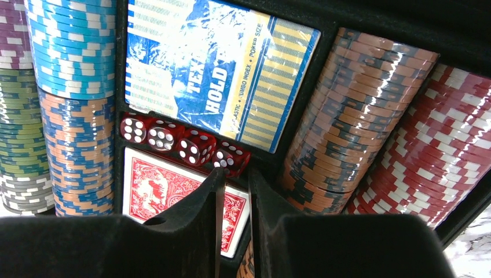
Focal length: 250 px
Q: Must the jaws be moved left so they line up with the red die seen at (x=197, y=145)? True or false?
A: True.
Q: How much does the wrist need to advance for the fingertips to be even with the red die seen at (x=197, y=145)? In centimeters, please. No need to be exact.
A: Roughly 1 centimeter.
